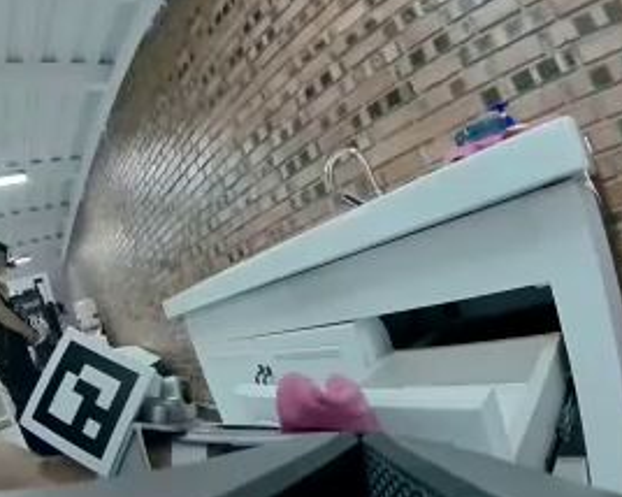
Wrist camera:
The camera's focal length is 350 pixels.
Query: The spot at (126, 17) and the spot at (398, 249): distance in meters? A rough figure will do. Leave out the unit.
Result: 3.0
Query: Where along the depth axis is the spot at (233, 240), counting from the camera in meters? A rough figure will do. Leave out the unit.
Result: 1.6
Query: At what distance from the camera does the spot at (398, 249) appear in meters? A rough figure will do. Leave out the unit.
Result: 0.4
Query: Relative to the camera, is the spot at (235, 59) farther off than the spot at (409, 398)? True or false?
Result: True.
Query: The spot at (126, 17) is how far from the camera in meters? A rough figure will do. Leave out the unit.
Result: 2.3
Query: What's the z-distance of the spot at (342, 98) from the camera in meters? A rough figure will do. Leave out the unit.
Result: 1.0
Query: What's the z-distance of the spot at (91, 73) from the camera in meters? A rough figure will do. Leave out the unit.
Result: 2.7
